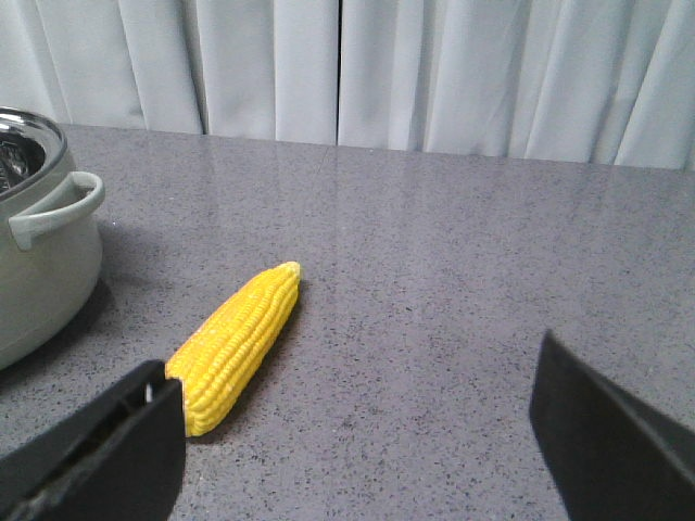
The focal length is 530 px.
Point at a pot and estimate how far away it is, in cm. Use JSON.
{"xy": [49, 233], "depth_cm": 36.8}
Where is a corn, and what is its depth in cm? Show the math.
Position in the image: (220, 357)
Edge pixels: (207, 319), (259, 364)
Size in the image = √((259 − 207)² + (364 − 319)²) = 69 px
Real size ≈ 4.9 cm
Depth = focal length × real size ÷ size in the image = 530 × 4.9 ÷ 69 = 37.6 cm
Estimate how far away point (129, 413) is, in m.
0.093
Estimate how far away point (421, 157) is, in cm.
74.9
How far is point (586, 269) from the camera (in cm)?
52.9
